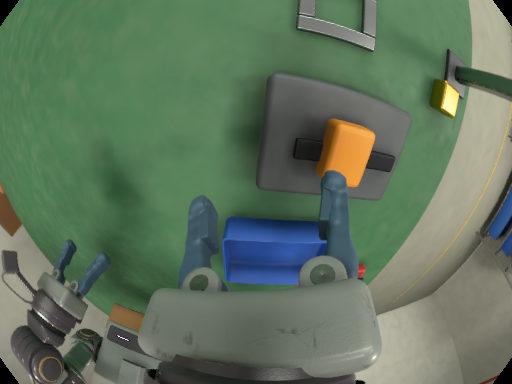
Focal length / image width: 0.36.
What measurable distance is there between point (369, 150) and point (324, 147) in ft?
0.147

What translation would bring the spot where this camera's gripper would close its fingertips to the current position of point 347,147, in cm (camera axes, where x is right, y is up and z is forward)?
(7.5, 4.2, 2.4)

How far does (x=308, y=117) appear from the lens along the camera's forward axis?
6.36 inches

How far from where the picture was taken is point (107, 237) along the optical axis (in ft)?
1.128

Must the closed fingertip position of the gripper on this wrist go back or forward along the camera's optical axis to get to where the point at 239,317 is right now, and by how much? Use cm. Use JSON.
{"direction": "back", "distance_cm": 8.3}

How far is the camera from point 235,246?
0.327 metres

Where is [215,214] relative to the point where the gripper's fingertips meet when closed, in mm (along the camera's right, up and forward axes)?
(-35, -13, 2)

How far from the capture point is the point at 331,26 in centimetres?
13.2

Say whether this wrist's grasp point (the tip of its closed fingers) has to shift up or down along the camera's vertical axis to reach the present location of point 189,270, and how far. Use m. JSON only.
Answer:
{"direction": "down", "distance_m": 0.035}

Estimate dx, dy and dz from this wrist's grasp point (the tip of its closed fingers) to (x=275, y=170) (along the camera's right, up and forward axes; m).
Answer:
(0.014, 0.026, 0.071)

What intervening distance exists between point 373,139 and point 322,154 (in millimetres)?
53

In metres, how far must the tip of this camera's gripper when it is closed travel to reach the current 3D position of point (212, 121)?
0.136

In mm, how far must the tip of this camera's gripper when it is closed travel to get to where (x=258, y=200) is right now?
150

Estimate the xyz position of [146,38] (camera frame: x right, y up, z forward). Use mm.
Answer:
(-135, 189, 140)

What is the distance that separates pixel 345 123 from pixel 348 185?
0.204 ft

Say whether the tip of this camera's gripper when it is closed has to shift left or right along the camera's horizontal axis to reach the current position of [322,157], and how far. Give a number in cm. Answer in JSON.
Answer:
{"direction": "right", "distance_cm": 5.9}

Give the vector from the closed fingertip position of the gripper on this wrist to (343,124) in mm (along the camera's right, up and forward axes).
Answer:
(69, 61, 16)

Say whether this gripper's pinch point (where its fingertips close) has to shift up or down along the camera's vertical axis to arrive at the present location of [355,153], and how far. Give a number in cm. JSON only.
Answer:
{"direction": "up", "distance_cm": 3.8}

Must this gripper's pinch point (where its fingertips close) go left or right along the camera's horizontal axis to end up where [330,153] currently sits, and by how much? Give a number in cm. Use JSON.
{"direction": "right", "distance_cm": 6.1}

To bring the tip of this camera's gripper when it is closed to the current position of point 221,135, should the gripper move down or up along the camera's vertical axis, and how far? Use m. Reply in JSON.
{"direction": "up", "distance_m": 0.073}
